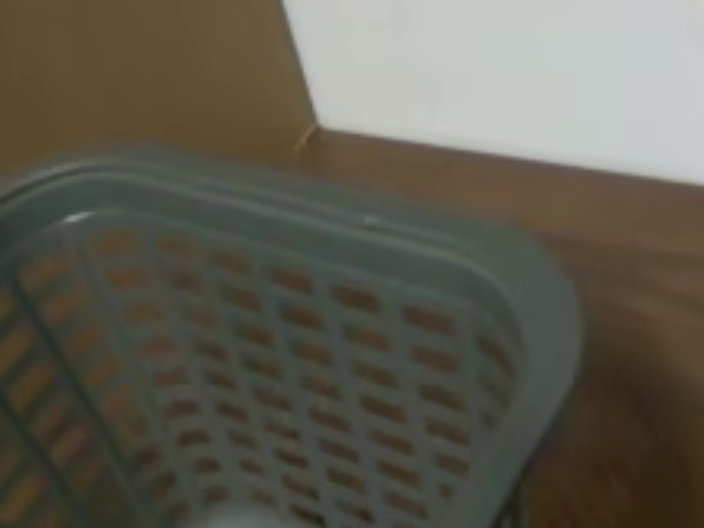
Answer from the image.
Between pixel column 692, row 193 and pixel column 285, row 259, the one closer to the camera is pixel column 285, row 259.
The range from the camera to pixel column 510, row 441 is 0.329 m.
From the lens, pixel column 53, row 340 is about 0.529 m away.
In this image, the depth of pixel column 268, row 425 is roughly 0.570 m.
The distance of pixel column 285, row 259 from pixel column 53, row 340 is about 0.143 m.
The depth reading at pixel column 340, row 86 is 0.920 m.
